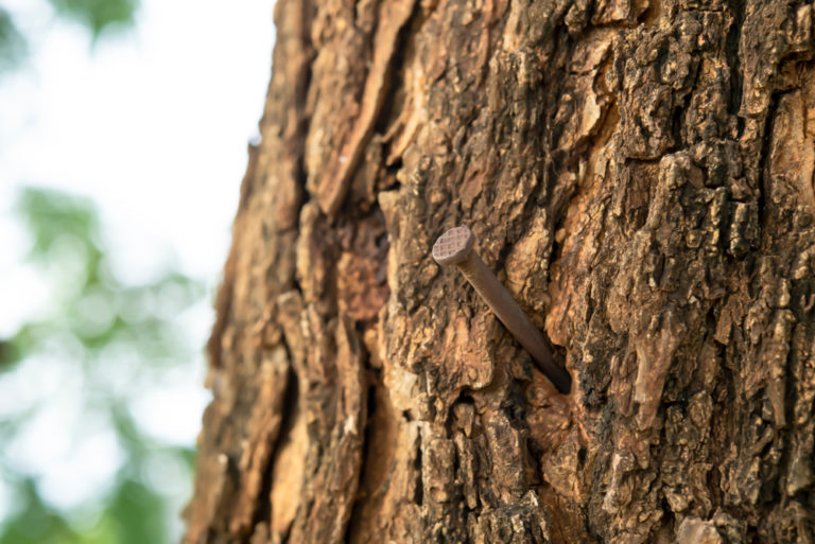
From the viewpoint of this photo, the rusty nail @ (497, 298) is 220 millimeters away.
